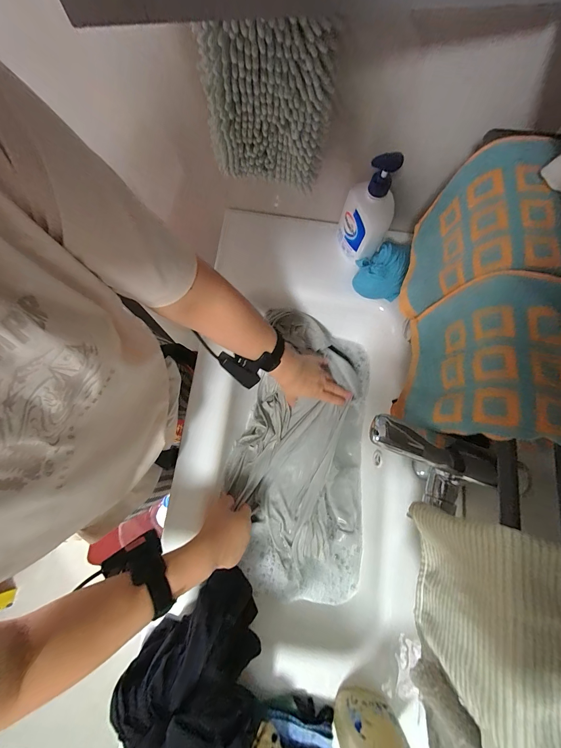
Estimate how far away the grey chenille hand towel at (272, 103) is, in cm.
38.9
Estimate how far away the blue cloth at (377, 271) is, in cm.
56.5
